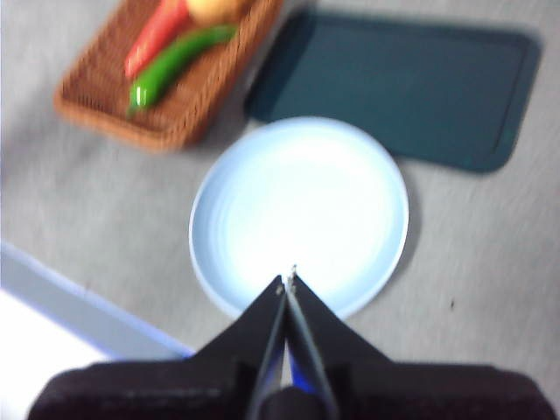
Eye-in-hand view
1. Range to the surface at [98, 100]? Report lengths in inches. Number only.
18.4
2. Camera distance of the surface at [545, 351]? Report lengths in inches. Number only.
11.1
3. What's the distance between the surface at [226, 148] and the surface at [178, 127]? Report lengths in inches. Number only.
2.6
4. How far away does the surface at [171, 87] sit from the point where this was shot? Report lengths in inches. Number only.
18.2
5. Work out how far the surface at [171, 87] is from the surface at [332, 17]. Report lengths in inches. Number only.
7.9
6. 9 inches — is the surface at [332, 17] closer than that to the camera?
no
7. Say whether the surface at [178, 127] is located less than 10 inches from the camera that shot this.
no
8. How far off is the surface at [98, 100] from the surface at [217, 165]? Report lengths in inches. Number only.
7.0
